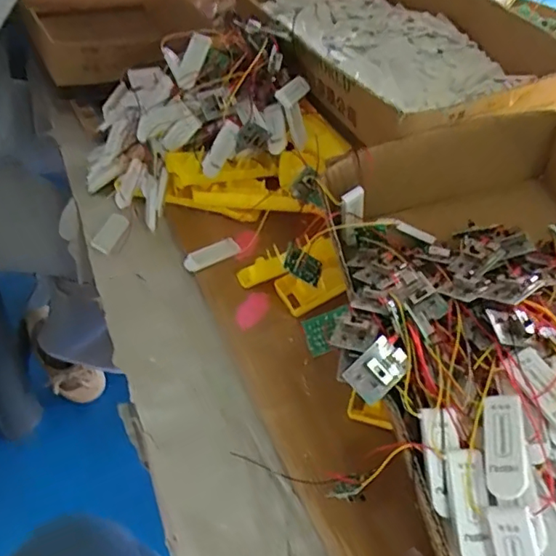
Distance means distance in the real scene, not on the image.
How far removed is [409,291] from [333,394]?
0.442 ft

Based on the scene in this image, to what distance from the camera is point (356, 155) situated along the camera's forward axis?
465mm

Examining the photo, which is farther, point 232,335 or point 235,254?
point 235,254

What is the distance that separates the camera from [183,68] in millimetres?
564

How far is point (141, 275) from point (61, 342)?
65.7 cm

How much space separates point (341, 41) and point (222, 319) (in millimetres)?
355

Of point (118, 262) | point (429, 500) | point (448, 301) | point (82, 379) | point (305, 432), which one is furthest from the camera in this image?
point (82, 379)

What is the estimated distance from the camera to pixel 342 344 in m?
0.339

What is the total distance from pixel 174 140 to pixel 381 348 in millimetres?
335

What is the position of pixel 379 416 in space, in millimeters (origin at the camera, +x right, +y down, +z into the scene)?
(80, 110, 430)

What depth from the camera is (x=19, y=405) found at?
4.059 ft

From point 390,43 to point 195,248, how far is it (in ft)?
1.097

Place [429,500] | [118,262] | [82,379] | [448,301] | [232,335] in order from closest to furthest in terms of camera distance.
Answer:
[429,500], [448,301], [232,335], [118,262], [82,379]

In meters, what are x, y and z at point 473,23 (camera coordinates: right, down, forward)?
(0.228, -0.298, 0.632)

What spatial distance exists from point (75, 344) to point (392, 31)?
82.6 cm

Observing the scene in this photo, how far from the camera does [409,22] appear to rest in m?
0.668

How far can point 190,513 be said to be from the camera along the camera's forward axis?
1.268 feet

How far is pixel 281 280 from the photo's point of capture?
52.1 cm

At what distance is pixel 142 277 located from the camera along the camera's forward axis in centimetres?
53.6

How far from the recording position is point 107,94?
67.7cm

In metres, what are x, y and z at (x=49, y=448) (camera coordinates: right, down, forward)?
(-0.530, 0.394, 1.251)

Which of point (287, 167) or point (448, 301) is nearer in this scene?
point (448, 301)

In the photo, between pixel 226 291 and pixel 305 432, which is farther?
pixel 226 291
